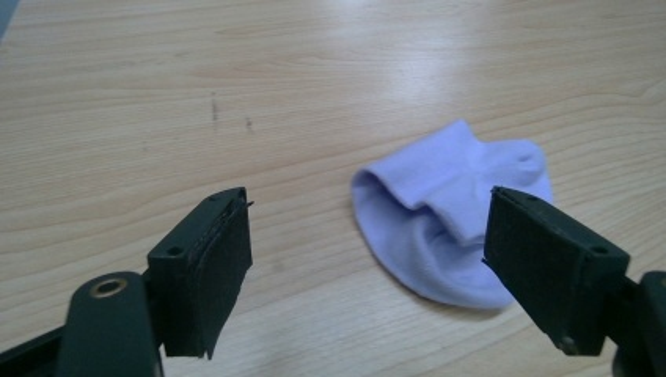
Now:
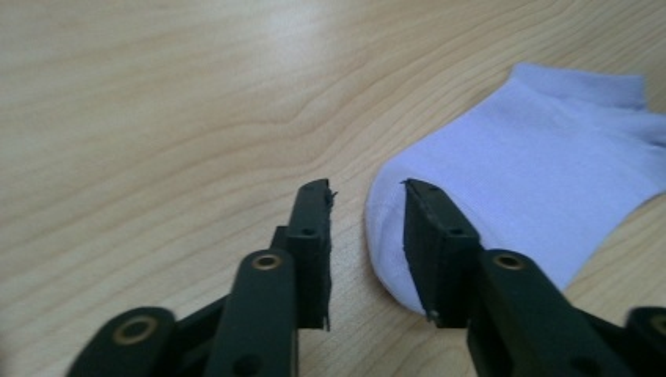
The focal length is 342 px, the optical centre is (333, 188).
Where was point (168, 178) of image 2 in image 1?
[580, 112]
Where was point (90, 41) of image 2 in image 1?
[497, 40]
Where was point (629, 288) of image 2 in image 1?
out of view
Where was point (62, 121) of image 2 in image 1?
[506, 76]
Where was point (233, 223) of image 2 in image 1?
[629, 139]
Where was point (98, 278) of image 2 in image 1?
[565, 148]
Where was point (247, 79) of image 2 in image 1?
[601, 71]
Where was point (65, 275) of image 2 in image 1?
[548, 143]
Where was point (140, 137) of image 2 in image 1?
[552, 90]
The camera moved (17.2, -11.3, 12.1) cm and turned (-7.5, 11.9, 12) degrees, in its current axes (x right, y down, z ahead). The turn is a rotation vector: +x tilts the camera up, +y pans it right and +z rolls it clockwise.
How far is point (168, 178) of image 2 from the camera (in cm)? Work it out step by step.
In image 1: (580, 112)
Lens distortion: small
With the camera's turn undone = (580, 112) rotated by (7.5, -11.9, -12) degrees = (470, 35)
Shift in x = 470 - 168 = 302 px
Pixels from centre = 470 - 333 = 137 px
Depth = (focal length * move right - pixels from centre * move ahead) / shift = (342 * 17.2 - 137 * 12.1) / 302 = (5882.4 - 1657.7) / 302 = 4224.7 / 302 = 14.0 cm
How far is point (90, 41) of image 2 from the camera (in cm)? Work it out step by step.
In image 1: (497, 40)
Lens distortion: small
With the camera's turn undone = (497, 40) rotated by (7.5, -11.9, -12) degrees = (387, -29)
Shift in x = 387 - 90 = 297 px
Pixels from centre = 387 - 333 = 54 px
Depth = (focal length * move right - pixels from centre * move ahead) / shift = (342 * 17.2 - 54 * 12.1) / 297 = (5882.4 - 653.4) / 297 = 5229 / 297 = 17.6 cm
